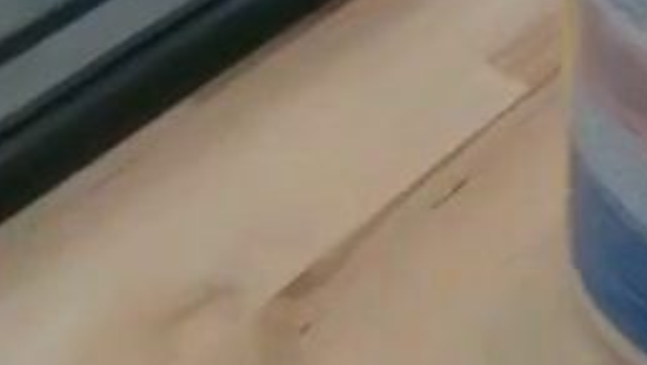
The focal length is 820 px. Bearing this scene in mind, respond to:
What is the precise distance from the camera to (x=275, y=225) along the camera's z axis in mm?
278

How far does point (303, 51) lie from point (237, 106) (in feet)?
0.113

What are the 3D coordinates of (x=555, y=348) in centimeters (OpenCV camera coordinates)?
(6.6, 4.7, 22.3)

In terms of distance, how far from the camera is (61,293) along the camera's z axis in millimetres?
283

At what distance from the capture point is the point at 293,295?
10.18 inches

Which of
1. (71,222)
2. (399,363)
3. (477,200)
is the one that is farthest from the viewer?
(71,222)

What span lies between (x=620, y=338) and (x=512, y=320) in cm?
3.8

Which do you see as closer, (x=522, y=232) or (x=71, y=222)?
(x=522, y=232)

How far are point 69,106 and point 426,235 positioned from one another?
0.445 ft

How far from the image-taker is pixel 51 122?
0.310 m

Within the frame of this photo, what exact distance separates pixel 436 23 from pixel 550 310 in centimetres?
13.6

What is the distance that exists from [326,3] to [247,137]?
0.072 meters

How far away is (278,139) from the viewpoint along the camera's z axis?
303 mm

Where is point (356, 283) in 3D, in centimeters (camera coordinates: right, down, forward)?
(1.1, 3.1, 25.5)

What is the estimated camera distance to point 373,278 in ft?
0.836

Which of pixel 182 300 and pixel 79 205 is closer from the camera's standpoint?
pixel 182 300

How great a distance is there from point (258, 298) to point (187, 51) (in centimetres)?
10.8

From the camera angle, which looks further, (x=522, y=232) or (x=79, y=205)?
(x=79, y=205)

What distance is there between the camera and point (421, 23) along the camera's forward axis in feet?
1.064

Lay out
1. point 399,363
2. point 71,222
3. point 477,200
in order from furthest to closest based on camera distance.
point 71,222, point 477,200, point 399,363

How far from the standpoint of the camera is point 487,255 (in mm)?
249

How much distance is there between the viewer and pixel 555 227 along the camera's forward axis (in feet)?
0.817

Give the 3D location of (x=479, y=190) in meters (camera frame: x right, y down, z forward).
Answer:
(0.051, 0.002, 0.266)
